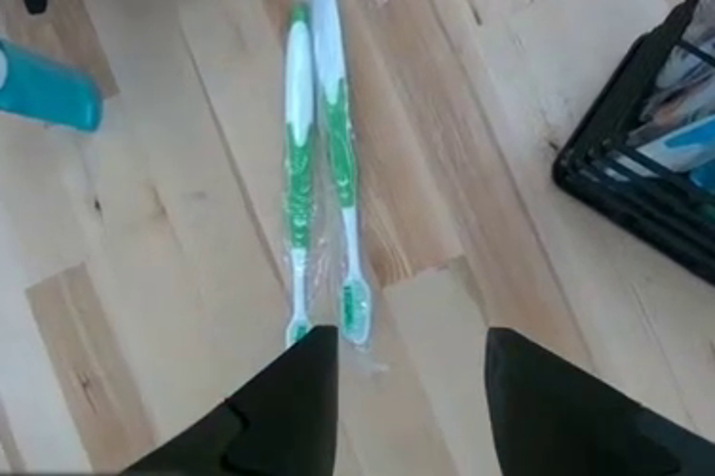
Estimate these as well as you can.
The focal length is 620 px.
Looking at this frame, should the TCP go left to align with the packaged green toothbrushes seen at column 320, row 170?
Yes
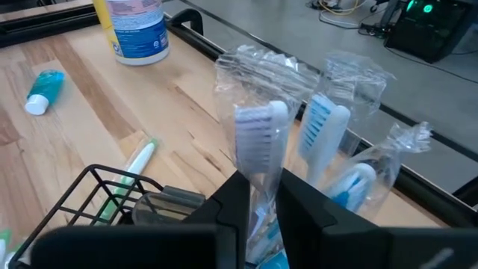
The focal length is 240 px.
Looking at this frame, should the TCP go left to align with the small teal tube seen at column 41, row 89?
Yes
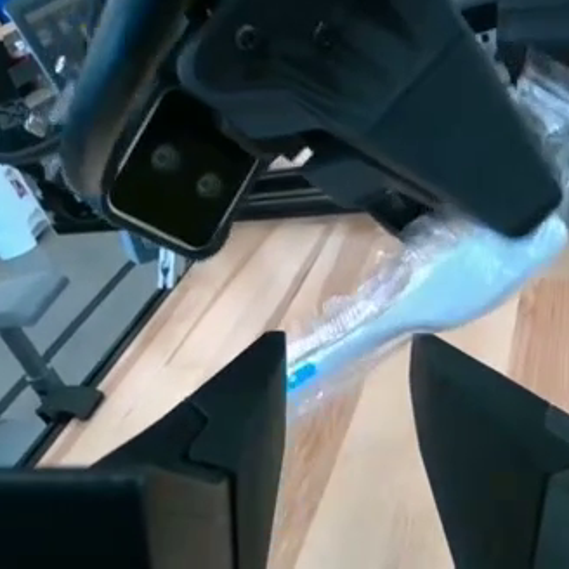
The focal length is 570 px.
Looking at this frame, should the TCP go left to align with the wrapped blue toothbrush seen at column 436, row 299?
No
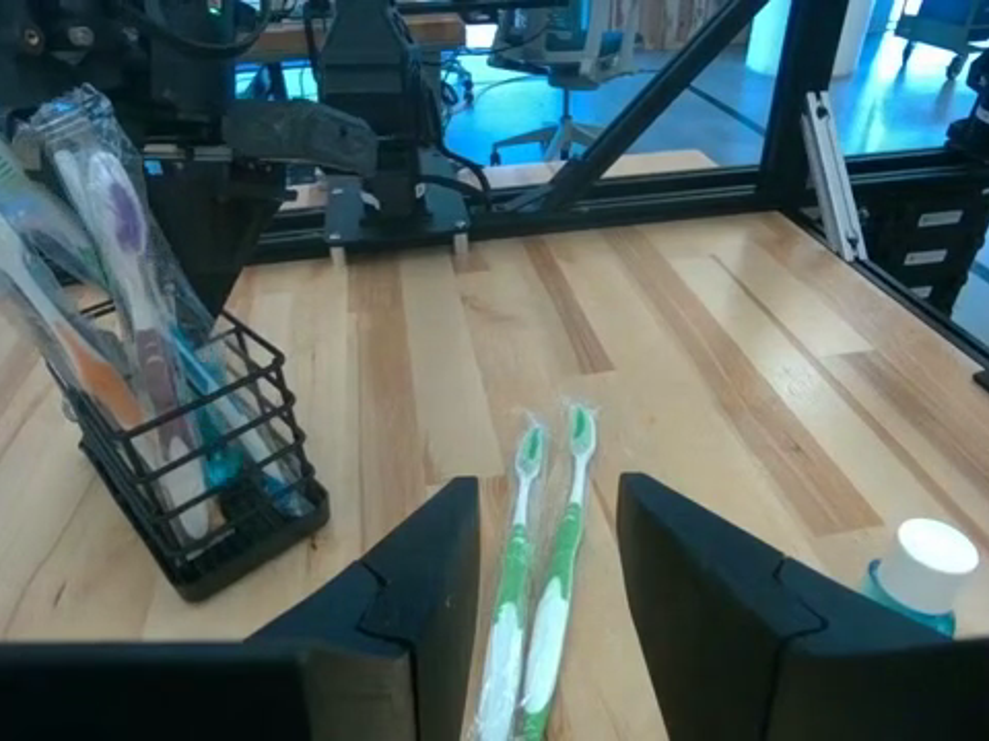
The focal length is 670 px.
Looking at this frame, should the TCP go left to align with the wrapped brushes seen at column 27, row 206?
Yes
